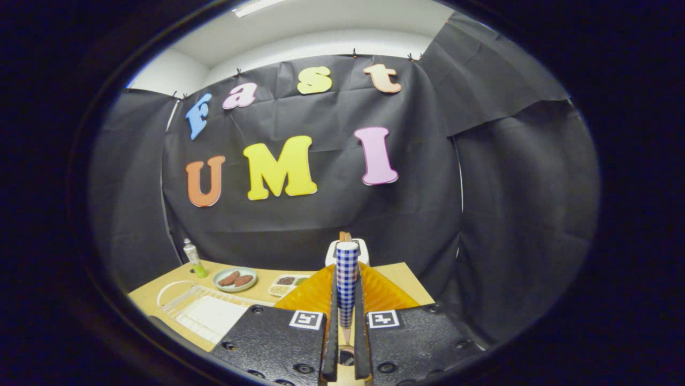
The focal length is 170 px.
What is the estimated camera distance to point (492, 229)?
1.610ft

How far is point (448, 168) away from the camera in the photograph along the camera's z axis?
0.717 meters

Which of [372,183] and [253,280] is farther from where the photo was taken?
[372,183]

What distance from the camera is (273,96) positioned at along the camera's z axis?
706 millimetres

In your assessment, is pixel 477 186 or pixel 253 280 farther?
pixel 477 186

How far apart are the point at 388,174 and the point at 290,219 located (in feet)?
1.618

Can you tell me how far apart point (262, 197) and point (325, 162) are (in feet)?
1.133

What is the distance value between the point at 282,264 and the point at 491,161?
1.056 meters

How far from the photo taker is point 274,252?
2.429ft

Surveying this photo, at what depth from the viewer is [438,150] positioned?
72.4 cm

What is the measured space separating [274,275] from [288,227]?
263 millimetres

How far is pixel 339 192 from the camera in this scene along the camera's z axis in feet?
2.437

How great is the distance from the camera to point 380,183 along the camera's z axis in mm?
741

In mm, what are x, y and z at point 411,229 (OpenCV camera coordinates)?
(298, 167, 748)

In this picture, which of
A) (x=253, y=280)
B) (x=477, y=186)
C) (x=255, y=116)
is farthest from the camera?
(x=255, y=116)

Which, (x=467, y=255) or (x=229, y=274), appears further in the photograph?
(x=467, y=255)

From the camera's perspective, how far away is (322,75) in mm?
716

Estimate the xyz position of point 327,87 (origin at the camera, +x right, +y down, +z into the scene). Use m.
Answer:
(-0.106, -0.662, 0.724)

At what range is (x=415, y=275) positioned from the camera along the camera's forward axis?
755mm

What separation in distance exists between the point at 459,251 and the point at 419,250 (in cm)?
23.1

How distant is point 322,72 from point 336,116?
15.18 inches

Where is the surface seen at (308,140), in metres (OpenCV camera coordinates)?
(-0.177, -0.300, 0.734)

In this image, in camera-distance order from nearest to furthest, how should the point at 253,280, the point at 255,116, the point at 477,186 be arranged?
the point at 253,280, the point at 477,186, the point at 255,116
